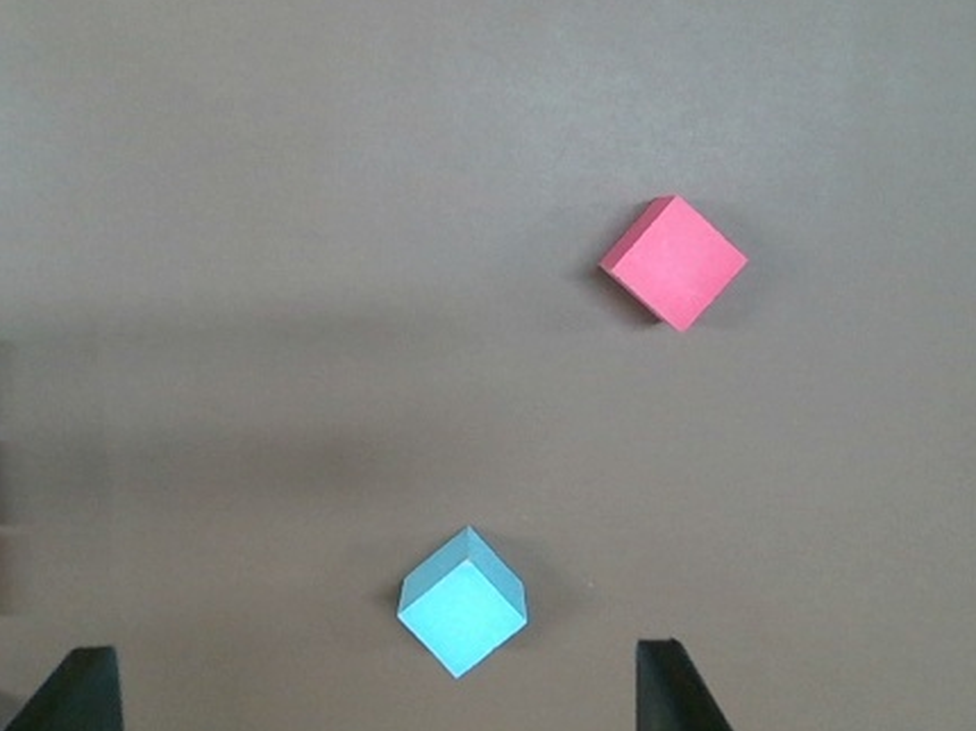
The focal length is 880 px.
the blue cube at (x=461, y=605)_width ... 7.6 cm
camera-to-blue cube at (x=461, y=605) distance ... 56.3 cm
